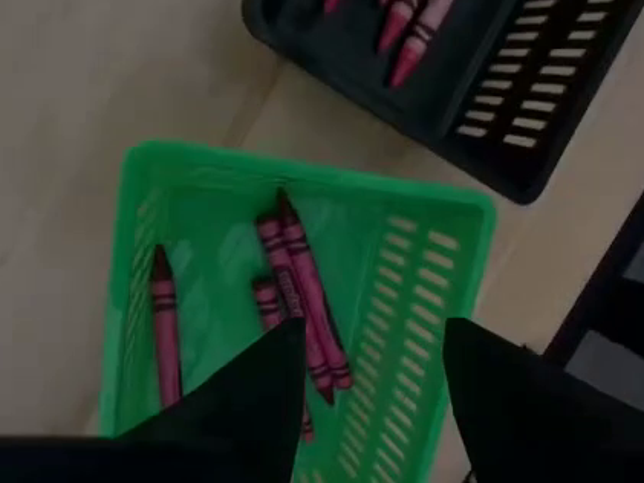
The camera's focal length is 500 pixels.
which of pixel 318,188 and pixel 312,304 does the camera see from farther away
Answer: pixel 312,304
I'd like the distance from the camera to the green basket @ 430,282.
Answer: roughly 7in
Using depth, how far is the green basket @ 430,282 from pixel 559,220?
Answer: roughly 4in
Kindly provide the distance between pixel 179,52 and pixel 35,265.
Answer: roughly 3in
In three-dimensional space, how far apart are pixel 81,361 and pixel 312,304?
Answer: roughly 4in
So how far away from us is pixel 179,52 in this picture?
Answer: roughly 7in
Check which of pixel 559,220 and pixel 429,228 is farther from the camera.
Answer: pixel 559,220
